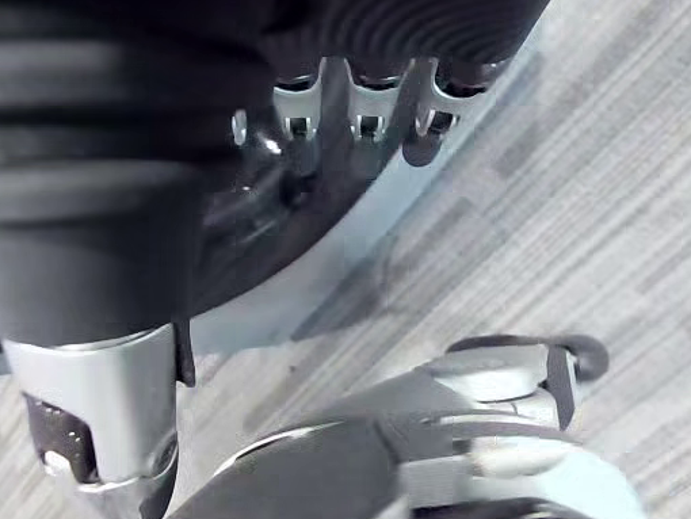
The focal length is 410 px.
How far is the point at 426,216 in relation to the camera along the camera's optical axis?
1.845ft

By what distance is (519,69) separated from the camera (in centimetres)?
53.6

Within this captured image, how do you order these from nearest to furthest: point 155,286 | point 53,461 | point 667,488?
point 155,286 → point 53,461 → point 667,488

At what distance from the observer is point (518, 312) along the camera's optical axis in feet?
1.682

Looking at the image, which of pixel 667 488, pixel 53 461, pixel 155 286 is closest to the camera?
pixel 155 286

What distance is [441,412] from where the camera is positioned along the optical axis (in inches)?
6.48

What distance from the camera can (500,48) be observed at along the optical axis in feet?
0.279

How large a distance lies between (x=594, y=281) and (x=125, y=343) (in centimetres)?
52.7

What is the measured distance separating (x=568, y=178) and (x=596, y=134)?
0.182ft

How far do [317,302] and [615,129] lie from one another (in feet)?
1.374

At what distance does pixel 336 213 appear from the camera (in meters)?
0.337

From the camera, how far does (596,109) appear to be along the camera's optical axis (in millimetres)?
503

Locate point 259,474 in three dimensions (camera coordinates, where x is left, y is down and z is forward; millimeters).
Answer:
(26, 66, 121)

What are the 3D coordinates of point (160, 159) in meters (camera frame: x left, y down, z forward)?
(0.024, -0.013, 0.051)

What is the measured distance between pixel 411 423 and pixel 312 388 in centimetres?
48.8

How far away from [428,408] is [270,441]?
0.070 metres

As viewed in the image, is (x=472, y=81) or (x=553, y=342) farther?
(x=553, y=342)

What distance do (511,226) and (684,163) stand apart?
0.178 m

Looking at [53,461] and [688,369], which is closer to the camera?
[53,461]

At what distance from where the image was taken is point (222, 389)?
26.51 inches

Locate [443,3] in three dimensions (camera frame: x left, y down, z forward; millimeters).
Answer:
(-15, -40, 67)

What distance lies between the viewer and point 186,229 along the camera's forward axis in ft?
0.199

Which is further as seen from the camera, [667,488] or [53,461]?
[667,488]
